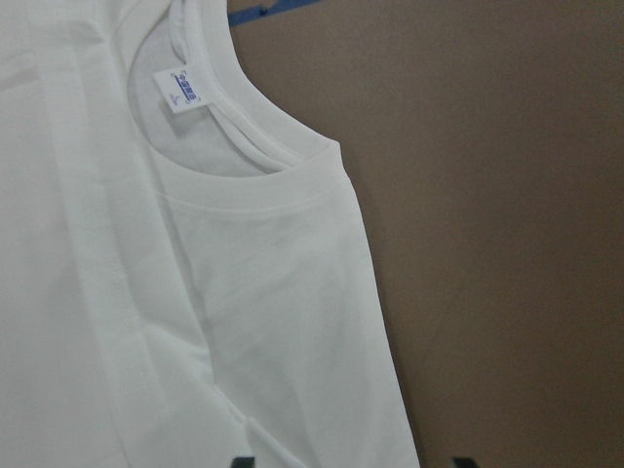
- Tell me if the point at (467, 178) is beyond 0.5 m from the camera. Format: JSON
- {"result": false}
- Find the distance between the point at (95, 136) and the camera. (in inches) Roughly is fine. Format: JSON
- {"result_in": 11}
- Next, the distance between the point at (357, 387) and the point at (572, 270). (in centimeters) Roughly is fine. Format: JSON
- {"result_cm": 13}
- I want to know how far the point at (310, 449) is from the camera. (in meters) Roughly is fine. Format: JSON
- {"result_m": 0.22}
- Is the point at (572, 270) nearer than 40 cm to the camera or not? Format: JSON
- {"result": true}
